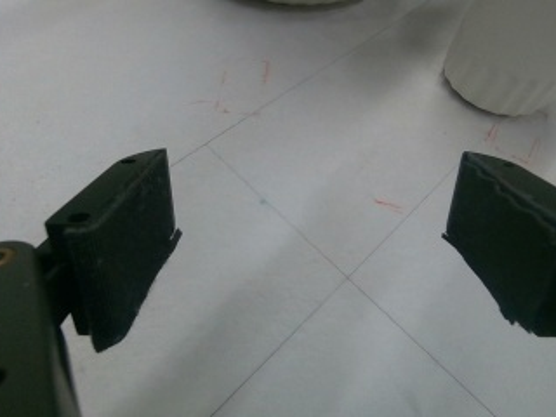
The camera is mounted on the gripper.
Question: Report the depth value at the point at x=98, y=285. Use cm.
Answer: 7.5 centimetres

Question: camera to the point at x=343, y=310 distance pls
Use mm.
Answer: 147 millimetres

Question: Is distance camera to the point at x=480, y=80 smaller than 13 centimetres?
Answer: no

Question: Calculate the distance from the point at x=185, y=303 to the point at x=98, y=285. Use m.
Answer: 0.072 metres

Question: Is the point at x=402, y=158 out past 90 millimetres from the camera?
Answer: yes

